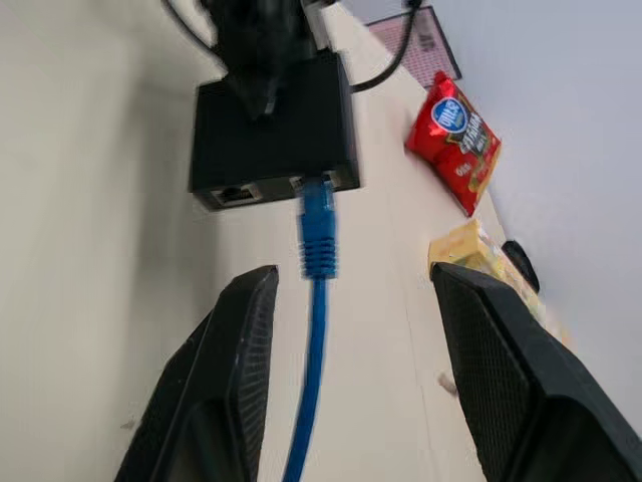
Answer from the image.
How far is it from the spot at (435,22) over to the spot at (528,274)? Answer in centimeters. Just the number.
59.9
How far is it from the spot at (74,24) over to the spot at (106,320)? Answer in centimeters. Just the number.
17.6
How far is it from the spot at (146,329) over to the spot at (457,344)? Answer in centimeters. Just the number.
14.7
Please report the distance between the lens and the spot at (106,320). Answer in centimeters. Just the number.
17.1
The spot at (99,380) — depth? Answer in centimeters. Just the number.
16.0
